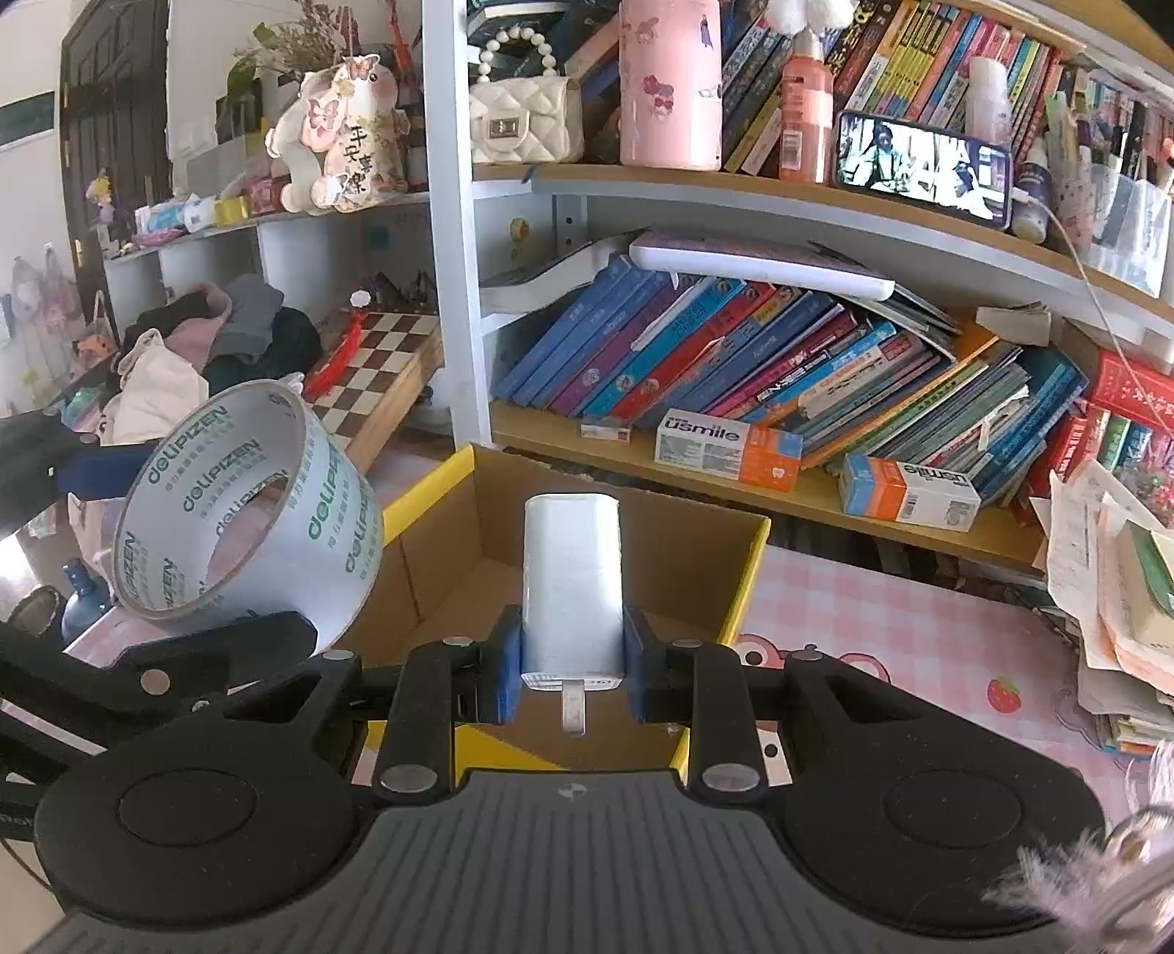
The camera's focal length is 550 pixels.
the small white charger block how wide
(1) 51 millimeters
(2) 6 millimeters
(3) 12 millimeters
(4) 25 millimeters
4
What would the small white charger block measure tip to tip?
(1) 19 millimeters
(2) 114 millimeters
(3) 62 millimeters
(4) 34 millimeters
3
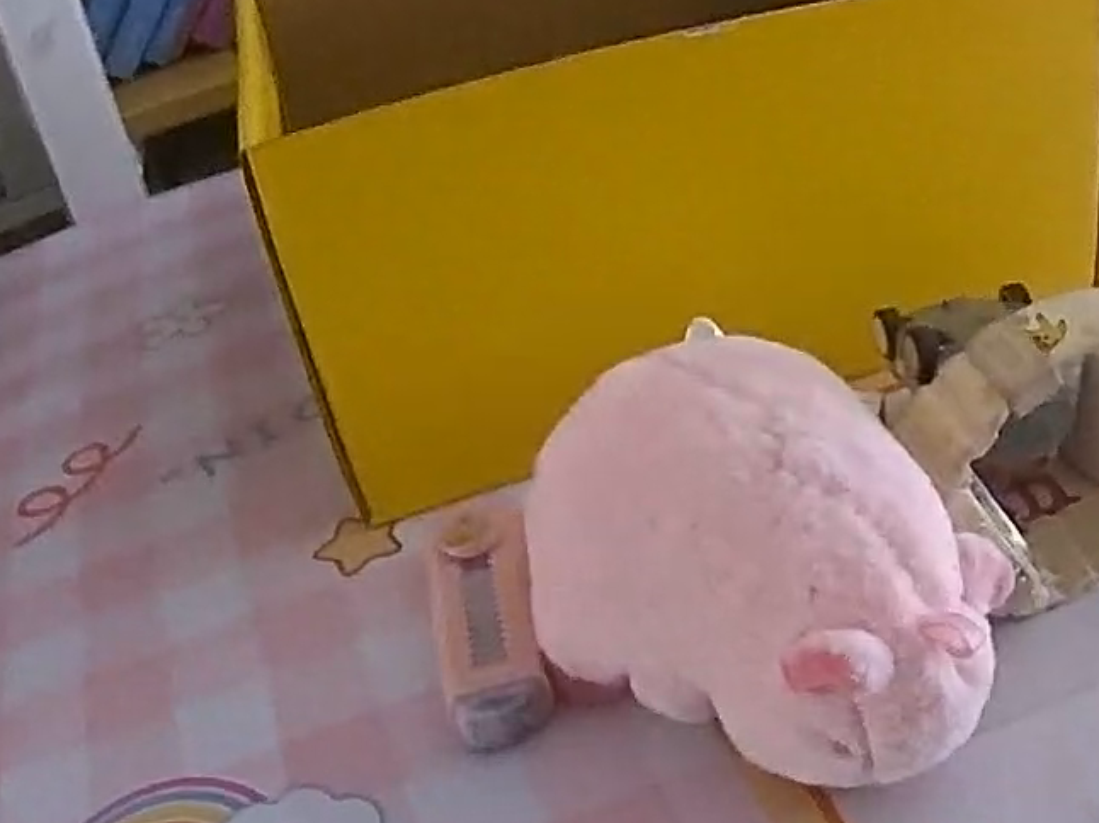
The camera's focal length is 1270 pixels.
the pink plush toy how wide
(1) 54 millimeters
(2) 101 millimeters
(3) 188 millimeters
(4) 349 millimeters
2
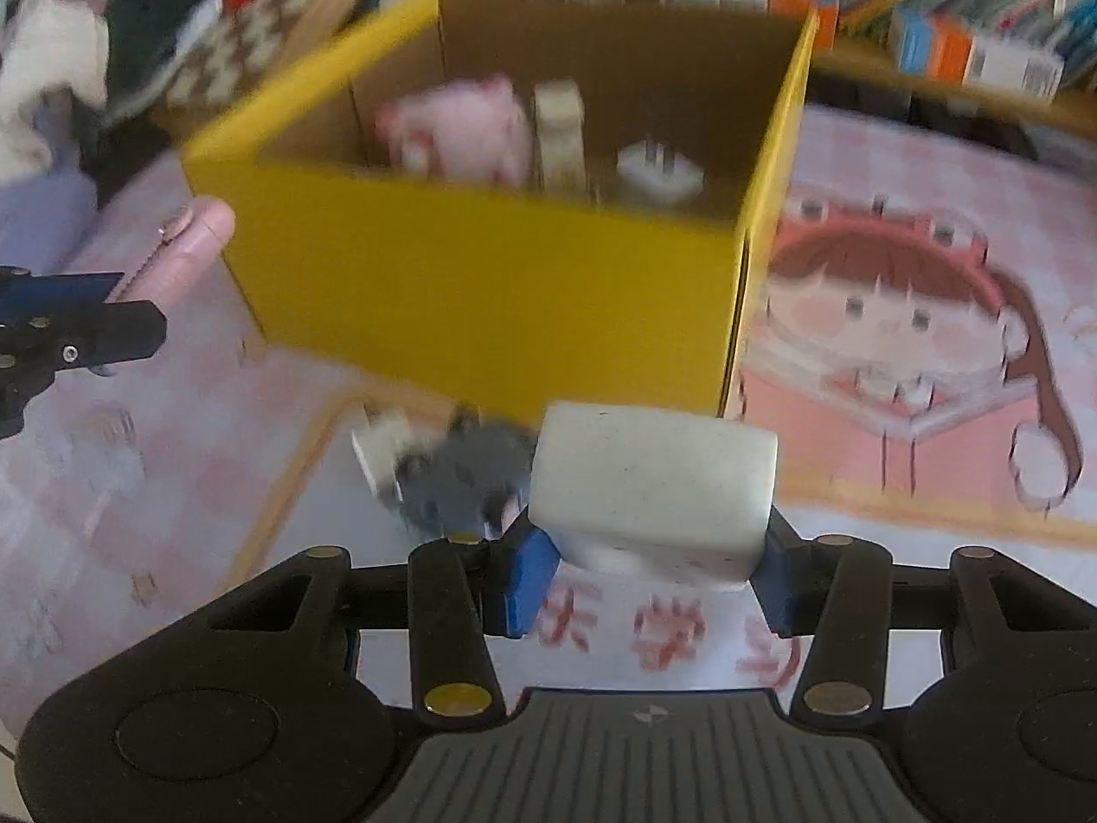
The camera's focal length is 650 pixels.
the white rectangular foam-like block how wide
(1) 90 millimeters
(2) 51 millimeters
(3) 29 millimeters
3
